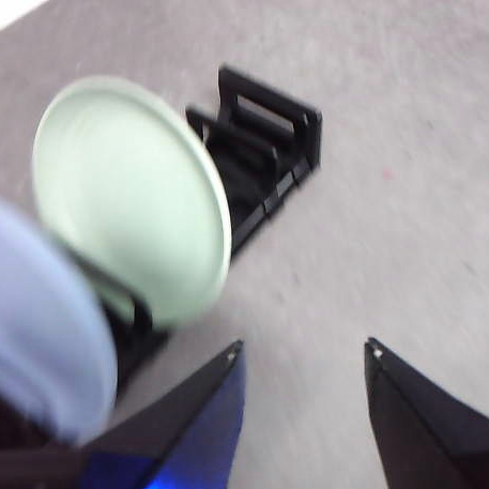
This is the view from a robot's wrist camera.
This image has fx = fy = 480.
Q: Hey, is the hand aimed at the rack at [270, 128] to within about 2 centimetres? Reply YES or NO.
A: NO
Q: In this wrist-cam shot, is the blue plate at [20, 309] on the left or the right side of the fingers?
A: left
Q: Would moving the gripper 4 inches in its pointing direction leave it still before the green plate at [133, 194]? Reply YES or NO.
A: YES
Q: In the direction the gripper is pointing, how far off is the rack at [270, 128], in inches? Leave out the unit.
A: 15.3
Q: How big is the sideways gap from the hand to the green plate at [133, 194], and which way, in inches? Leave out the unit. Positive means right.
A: -5.6
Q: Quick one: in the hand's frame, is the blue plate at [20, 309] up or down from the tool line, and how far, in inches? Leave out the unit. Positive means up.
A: -3.5
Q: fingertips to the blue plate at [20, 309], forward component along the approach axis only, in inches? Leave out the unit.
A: 8.2
